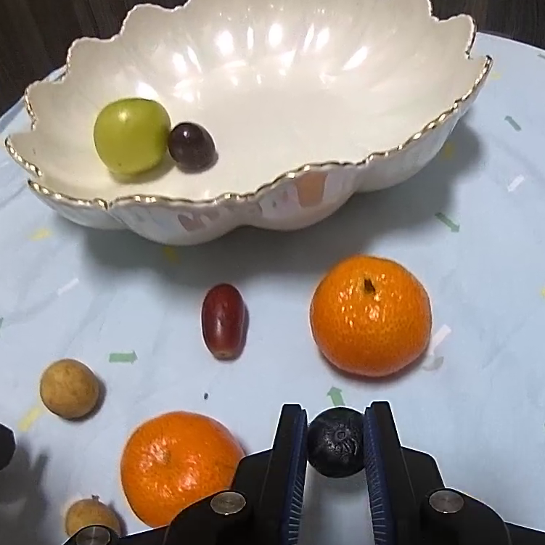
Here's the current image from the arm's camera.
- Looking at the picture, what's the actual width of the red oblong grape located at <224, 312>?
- Something like 2.0 cm.
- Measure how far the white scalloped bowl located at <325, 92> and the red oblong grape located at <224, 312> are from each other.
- Around 18.8 cm, point to point.
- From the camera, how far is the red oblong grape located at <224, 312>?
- Roughly 18.4 cm.
